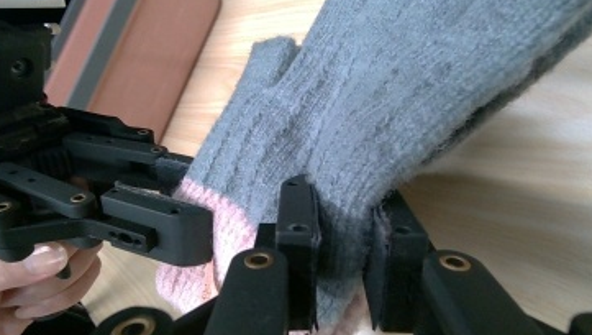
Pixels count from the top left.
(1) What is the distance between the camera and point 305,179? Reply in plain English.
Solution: From the lens, point 305,179 is about 96 millimeters away.
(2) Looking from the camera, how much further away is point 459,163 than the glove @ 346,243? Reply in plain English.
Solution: Along the depth axis, point 459,163 lies beyond the glove @ 346,243 by 70 millimeters.
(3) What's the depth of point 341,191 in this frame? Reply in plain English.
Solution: The camera sees point 341,191 at a depth of 88 millimeters.
